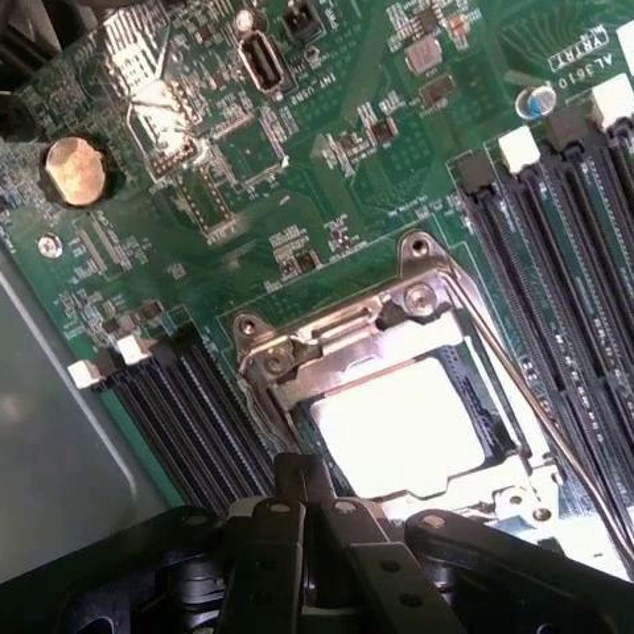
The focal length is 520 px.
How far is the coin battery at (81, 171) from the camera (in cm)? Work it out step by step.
Actual size ≈ 2.1 cm
Opposite edges: (61, 137), (98, 200)
Size in the image = √((98 − 61)² + (200 − 137)²) = 73 px
Distance from the camera = focal length × actual size ÷ size in the image = 520 × 2.1 ÷ 73 = 15.0 cm
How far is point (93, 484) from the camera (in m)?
0.170
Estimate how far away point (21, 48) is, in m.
0.158
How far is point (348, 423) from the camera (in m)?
0.158
